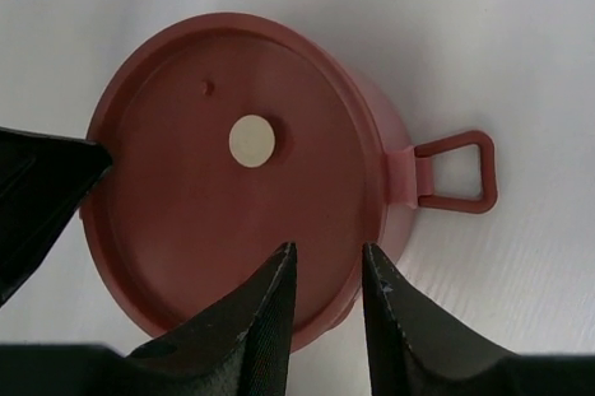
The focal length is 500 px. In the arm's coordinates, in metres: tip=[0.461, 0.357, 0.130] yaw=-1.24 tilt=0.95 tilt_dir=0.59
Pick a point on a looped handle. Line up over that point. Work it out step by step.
Looped handle: pixel (473, 138)
Where the gripper would land: (391, 231)
Error right in the image: about 0.035 m
Error up in the image: about 0.044 m
Image right, in the arm's axes = (cos(yaw), sin(yaw)) = (cos(-1.24), sin(-1.24)) = (0.325, -0.946)
Image up, in the arm's axes = (-sin(yaw), cos(yaw)) = (0.946, 0.325)
Move = error right * image right + error up * image up = 0.035 * (0.325, -0.946) + 0.044 * (0.946, 0.325) = (0.053, -0.019) m
New position = tip + move = (0.461, 0.357) + (0.053, -0.019) = (0.514, 0.338) m
Distance to move = sqrt(0.053^2 + (-0.019)^2) = 0.056 m
Already lined up (within 0.02 m)? 0.056 >= 0.02, so no
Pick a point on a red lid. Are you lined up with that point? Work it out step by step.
Red lid: pixel (184, 220)
Where the gripper would land: (391, 231)
Error right in the image: about -0.084 m
Error up in the image: about 0.004 m
Image right, in the arm's axes = (cos(yaw), sin(yaw)) = (cos(-1.24), sin(-1.24)) = (0.325, -0.946)
Image up, in the arm's axes = (-sin(yaw), cos(yaw)) = (0.946, 0.325)
Move = error right * image right + error up * image up = -0.084 * (0.325, -0.946) + 0.004 * (0.946, 0.325) = (-0.024, 0.081) m
New position = tip + move = (0.461, 0.357) + (-0.024, 0.081) = (0.437, 0.438) m
Distance to move = sqrt((-0.024)^2 + 0.081^2) = 0.084 m
Lined up (within 0.02 m)? 0.084 >= 0.02, so no
